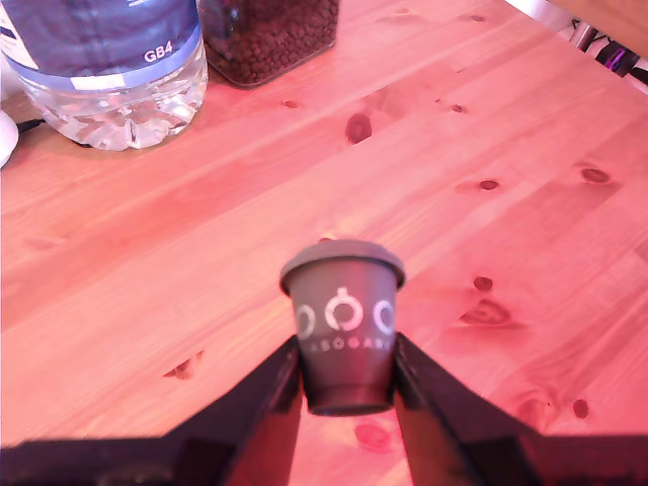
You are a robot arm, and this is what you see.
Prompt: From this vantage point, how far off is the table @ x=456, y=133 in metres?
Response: 0.452 meters

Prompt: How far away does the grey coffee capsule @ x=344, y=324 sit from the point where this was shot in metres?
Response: 0.109 meters

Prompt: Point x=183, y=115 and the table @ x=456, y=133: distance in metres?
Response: 0.258 meters

